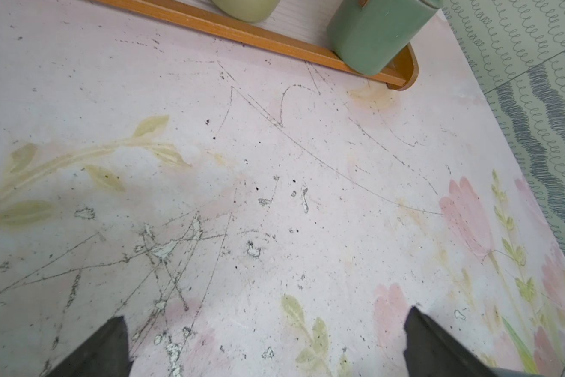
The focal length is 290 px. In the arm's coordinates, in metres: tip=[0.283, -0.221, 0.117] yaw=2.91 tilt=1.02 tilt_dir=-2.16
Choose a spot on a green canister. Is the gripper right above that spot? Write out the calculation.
Green canister: pixel (390, 2)
Going straight down, the gripper lands at: (187, 328)
Offset right in the image ~ 0.124 m
Offset up in the image ~ 0.240 m
Image right, in the arm's axes = (cos(yaw), sin(yaw)) = (cos(2.91), sin(2.91)) = (-0.973, 0.230)
Image up, in the arm's axes = (-sin(yaw), cos(yaw)) = (-0.230, -0.973)
Move = offset right * image right + offset up * image up = 0.124 * (-0.973, 0.230) + 0.240 * (-0.230, -0.973) = (-0.176, -0.205) m
Target = tip + move = (0.283, -0.221) + (-0.176, -0.205) = (0.107, -0.426) m
Length of the move = sqrt((-0.176)**2 + (-0.205)**2) = 0.270 m
Lined up (within 0.02 m)? 0.270 >= 0.02, so no
